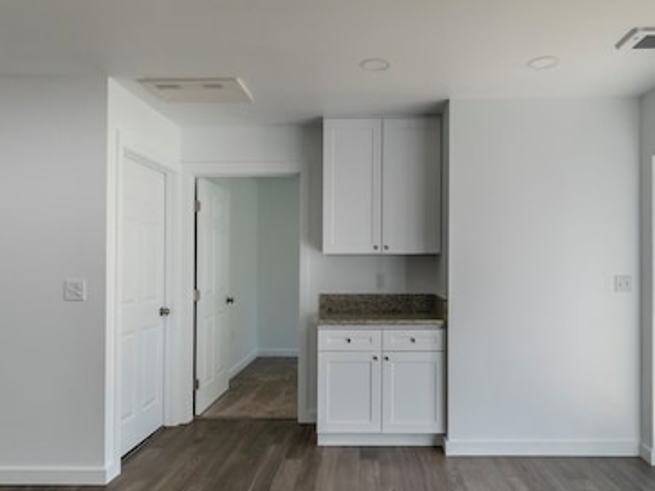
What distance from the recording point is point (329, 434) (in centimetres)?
352

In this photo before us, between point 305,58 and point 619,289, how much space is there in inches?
99.3

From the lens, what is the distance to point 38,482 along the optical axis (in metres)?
3.08

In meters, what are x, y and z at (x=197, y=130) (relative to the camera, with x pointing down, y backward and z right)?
(-0.94, -4.22, -1.04)

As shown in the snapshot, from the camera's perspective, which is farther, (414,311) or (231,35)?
(414,311)

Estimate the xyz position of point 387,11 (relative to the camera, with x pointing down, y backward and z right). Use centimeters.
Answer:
(-101, -215, 27)

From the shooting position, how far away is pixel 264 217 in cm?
707

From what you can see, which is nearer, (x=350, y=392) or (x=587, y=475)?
(x=587, y=475)

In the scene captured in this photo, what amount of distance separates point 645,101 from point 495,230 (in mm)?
1307

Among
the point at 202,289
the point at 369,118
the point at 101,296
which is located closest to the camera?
the point at 101,296

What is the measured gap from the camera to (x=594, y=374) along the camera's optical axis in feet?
10.5

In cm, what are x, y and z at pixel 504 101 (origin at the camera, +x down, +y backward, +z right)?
(-98, -330, 122)

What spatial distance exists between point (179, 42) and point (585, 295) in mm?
2907

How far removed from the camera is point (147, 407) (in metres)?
3.85

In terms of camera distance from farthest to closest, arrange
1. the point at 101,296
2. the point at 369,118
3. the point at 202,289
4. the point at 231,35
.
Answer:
the point at 202,289 > the point at 369,118 > the point at 101,296 > the point at 231,35

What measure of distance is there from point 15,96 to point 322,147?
206 centimetres

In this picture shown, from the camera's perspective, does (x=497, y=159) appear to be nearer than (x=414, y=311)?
Yes

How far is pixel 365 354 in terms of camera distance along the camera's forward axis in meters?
3.49

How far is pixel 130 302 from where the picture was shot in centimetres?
359

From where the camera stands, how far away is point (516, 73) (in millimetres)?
2844

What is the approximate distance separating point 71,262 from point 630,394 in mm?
3678

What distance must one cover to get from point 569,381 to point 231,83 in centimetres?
292

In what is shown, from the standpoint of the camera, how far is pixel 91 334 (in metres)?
3.08
